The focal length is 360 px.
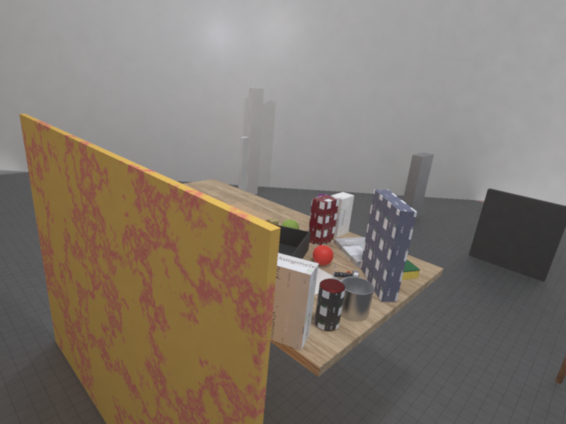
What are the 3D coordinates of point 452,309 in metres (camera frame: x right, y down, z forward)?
(1.123, 0.645, 2.377)

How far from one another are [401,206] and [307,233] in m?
0.423

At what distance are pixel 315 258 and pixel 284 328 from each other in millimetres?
422

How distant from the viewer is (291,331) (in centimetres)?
84.4

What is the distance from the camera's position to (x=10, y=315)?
1950mm

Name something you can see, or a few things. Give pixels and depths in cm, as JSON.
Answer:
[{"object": "can", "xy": [329, 304], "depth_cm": 89.4}, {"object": "box", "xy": [322, 220], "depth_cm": 136.7}, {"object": "mug", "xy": [356, 302], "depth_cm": 95.4}]

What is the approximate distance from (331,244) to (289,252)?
207 millimetres

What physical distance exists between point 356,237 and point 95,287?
97.5 centimetres

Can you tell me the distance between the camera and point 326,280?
0.928 m

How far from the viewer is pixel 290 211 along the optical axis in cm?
176.4

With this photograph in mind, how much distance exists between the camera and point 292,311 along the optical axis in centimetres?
82.7

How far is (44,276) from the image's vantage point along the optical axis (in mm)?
2329

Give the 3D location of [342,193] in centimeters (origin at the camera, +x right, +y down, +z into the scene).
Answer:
(25.0, -7.6, 151.8)

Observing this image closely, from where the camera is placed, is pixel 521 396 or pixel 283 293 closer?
pixel 283 293

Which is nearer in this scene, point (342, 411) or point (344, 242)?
point (344, 242)

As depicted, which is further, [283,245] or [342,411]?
[342,411]

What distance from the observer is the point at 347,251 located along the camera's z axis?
4.405ft

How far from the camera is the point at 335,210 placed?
4.627 feet
